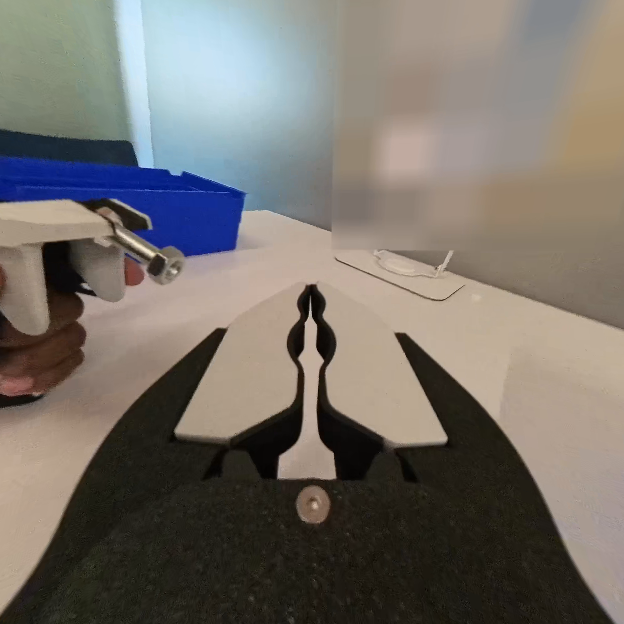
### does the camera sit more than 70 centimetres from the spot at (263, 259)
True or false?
False

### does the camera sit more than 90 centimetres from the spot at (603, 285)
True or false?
False

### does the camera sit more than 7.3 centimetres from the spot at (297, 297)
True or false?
True

